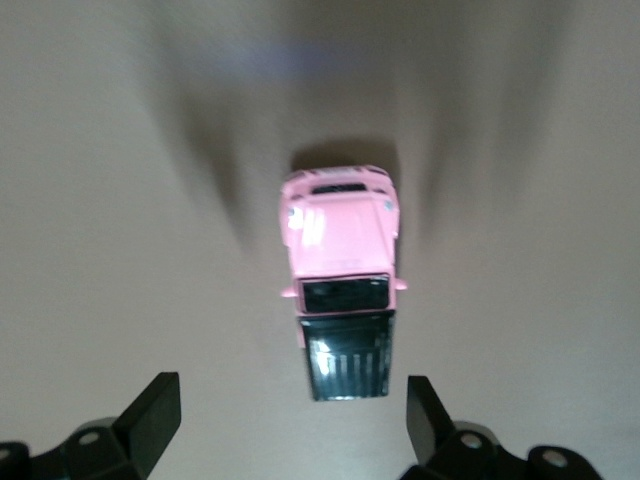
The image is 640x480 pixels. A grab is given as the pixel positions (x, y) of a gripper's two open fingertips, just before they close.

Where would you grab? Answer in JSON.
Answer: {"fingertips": [[276, 283], [408, 275]]}

